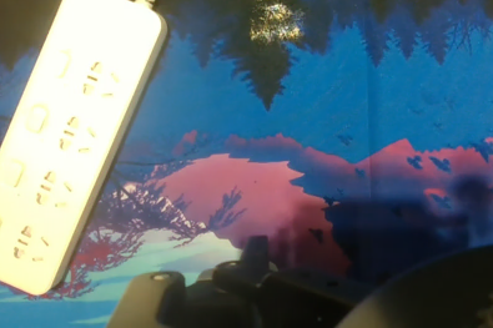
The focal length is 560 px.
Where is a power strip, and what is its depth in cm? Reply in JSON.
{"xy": [87, 80], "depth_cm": 39.8}
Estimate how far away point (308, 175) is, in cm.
42.8
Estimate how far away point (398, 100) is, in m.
0.426
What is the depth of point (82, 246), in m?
0.431
